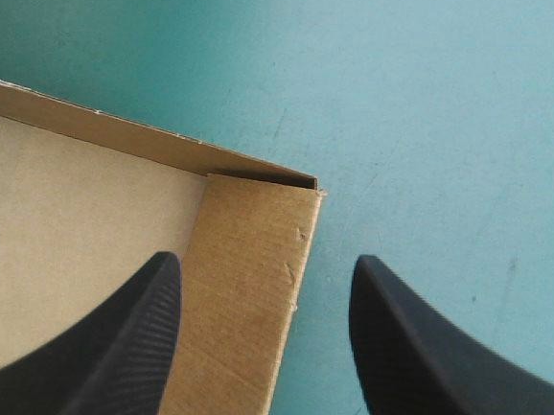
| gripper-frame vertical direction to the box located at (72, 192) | down |
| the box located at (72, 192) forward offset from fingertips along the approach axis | 222 millimetres |
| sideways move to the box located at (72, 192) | left 142 millimetres |
